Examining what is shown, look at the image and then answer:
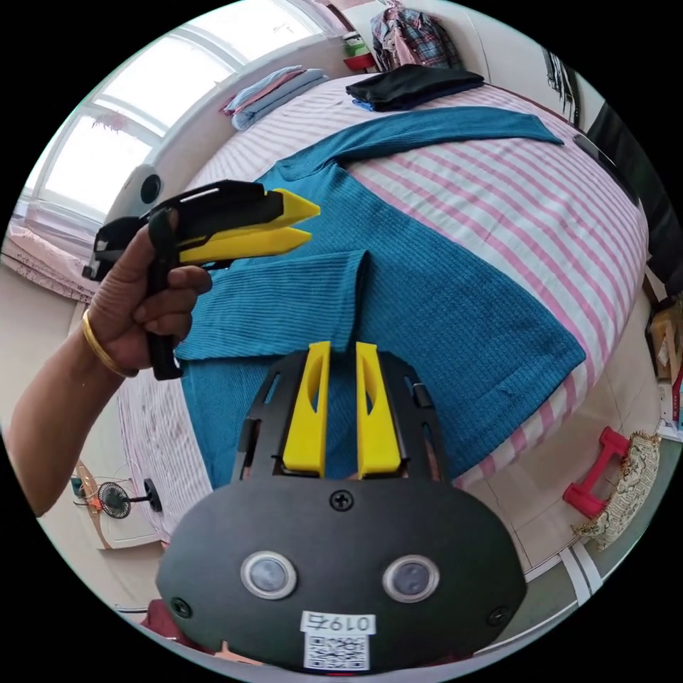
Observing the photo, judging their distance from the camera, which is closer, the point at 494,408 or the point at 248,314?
the point at 494,408

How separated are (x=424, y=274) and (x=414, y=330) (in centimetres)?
6.2

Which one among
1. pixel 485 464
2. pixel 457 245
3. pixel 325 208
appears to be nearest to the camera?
pixel 485 464

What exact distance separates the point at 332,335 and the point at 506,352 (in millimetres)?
178

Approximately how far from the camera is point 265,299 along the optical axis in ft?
0.93

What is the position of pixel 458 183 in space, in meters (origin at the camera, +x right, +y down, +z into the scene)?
(0.154, -0.220, 0.189)

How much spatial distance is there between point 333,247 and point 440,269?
0.467ft

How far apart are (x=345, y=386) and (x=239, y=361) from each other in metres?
0.19

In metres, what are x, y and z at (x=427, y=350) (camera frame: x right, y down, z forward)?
(0.078, 0.004, 0.179)

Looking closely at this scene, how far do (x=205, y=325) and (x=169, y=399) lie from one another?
0.31 meters

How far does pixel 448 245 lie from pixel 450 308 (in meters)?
0.07

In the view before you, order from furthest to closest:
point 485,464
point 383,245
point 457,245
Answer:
point 383,245 → point 457,245 → point 485,464

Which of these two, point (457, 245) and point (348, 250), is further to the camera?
point (348, 250)

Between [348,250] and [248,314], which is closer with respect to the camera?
[348,250]

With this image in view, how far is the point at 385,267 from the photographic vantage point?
0.694 ft

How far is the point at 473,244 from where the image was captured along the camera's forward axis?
17.6 centimetres

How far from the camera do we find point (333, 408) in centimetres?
20.7

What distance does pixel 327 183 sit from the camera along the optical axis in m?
0.27

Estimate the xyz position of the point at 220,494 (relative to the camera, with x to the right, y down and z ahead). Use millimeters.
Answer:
(-37, 44, 42)

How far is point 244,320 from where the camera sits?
0.976ft

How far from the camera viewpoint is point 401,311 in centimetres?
19.7

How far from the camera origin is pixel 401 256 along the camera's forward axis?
0.674 feet

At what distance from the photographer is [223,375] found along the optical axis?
0.997ft
